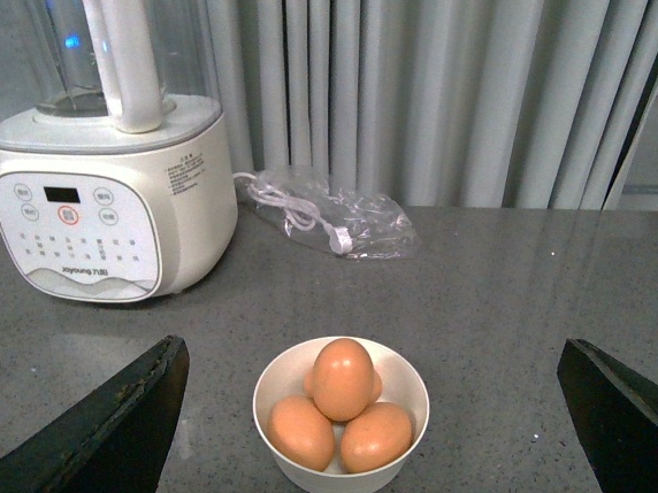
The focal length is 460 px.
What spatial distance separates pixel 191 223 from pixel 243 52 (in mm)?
275

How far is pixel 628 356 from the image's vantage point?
16.07 inches

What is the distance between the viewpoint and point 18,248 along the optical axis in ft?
1.374

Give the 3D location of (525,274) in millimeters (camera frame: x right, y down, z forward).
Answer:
(225, 32, 524)

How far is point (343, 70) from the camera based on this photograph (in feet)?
1.900

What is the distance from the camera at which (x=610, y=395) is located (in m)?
0.083

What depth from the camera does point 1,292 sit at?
1.597ft

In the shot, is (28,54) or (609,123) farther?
(609,123)

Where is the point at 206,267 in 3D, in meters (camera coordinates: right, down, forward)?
(-0.126, 0.021, 0.471)

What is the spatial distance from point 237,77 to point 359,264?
0.286 metres

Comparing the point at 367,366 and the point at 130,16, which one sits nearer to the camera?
the point at 367,366

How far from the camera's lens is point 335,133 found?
2.078 feet

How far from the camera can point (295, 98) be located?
1.974 feet

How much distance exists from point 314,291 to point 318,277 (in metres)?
0.028

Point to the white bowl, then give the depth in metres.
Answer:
(339, 482), 0.267 metres

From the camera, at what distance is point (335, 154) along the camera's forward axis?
651 millimetres

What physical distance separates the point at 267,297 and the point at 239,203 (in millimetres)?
233

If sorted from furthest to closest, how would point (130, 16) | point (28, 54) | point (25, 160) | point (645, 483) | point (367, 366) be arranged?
1. point (28, 54)
2. point (25, 160)
3. point (130, 16)
4. point (367, 366)
5. point (645, 483)
